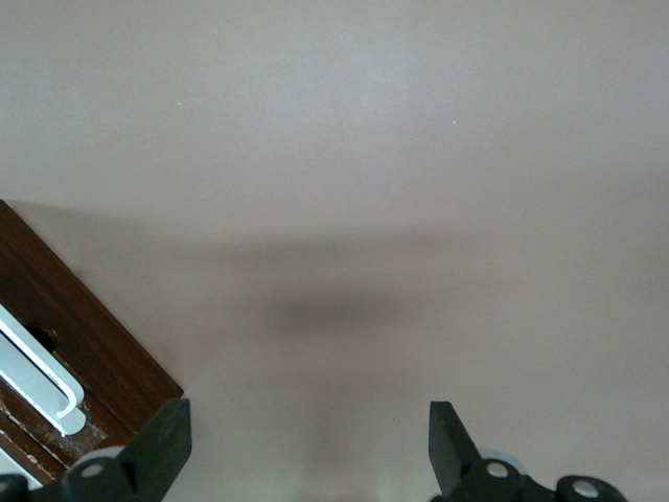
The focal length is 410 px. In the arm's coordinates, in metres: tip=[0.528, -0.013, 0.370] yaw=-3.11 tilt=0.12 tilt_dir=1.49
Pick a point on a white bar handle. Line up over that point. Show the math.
White bar handle: at (37, 366)
Going straight down, the gripper lands at: (329, 214)
Gap right in the picture ≈ -0.294 m
Gap up in the picture ≈ -0.122 m
Picture right, in the arm's axes = (cos(yaw), sin(yaw)) = (cos(-3.11), sin(-3.11)) = (-1.000, -0.032)
Picture up, in the arm's axes = (-sin(yaw), cos(yaw)) = (0.032, -1.000)
Move = gap right × picture right + gap up × picture up = -0.294 × (-1.000, -0.032) + (-0.122) × (0.032, -1.000) = (0.290, 0.131) m
Target = tip + move = (0.528, -0.013) + (0.290, 0.131) = (0.818, 0.118) m
Distance to move = √(0.290² + 0.131²) = 0.318 m
Lined up before the move (within 0.02 m)? 0.318 ≥ 0.02, so no
